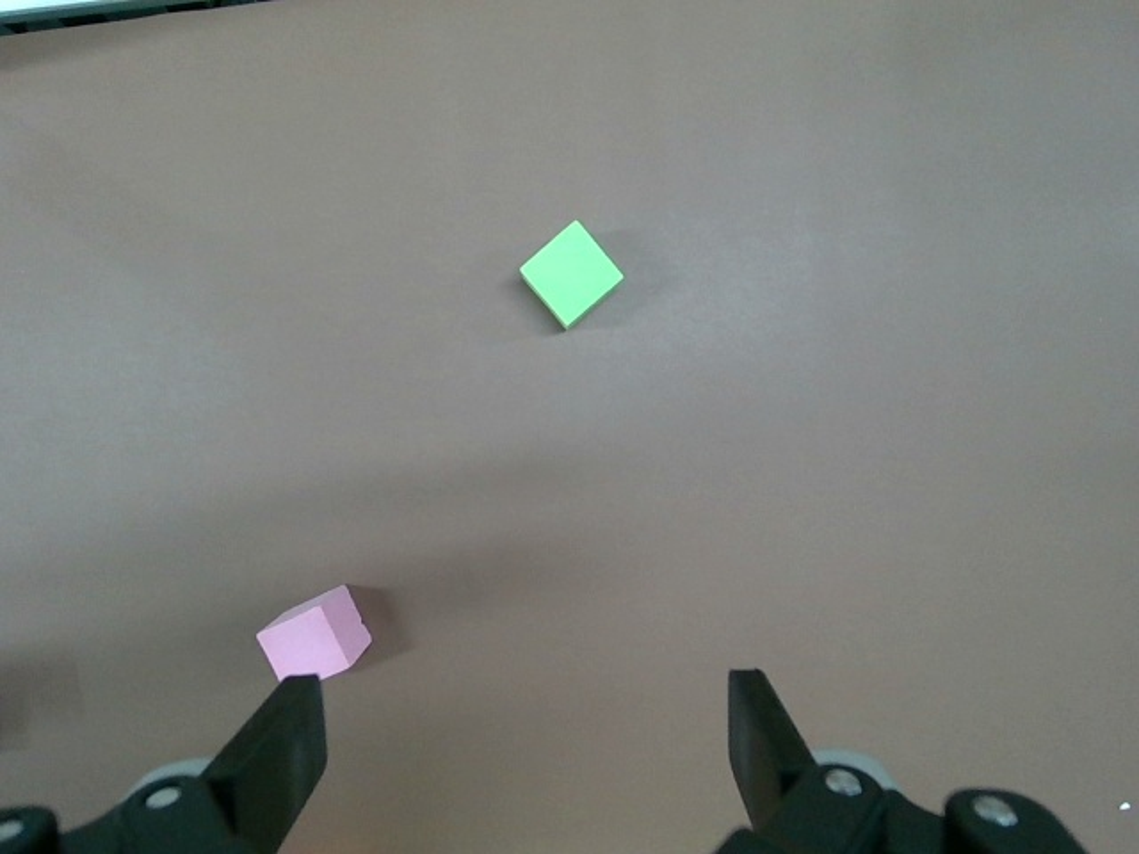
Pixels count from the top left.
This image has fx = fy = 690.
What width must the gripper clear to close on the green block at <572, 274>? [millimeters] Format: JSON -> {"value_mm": 62}
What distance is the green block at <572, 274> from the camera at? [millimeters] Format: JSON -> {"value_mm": 552}
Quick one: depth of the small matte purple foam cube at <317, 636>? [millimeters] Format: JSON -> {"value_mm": 565}
